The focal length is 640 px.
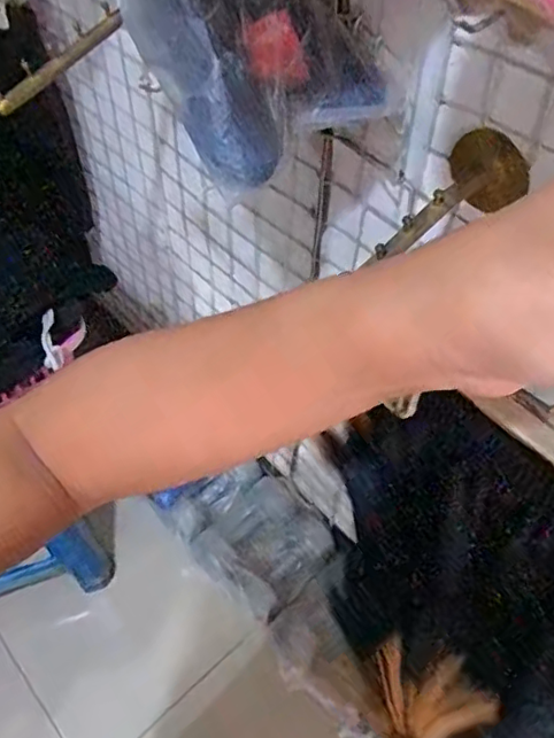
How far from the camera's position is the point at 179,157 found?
92.2cm

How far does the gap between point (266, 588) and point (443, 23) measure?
1.046 m

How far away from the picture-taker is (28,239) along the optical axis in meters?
1.263

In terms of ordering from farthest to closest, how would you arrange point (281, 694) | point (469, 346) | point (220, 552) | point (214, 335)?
point (220, 552)
point (281, 694)
point (214, 335)
point (469, 346)

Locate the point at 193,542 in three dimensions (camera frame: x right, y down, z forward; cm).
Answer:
(-17.0, 35.3, 132.3)

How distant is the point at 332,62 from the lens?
490mm

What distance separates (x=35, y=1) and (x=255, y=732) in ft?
4.027

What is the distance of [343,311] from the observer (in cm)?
18.4

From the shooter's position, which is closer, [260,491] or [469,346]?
[469,346]

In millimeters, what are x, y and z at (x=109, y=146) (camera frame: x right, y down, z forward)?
(-285, -380, 1078)

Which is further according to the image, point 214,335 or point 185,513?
point 185,513

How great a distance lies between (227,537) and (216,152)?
38.28 inches

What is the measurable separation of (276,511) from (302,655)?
10.60 inches

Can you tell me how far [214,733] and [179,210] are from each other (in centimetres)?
90.8

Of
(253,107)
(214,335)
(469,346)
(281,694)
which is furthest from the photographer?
(281,694)

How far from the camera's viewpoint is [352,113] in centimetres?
49.9

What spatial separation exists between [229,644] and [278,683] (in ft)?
0.397

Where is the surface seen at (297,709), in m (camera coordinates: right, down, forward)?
(0.035, 0.592, 1.140)

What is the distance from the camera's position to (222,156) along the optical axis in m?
0.494

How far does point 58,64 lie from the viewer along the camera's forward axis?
0.618 meters

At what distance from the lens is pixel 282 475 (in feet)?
4.338

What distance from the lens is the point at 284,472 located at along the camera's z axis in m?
1.313
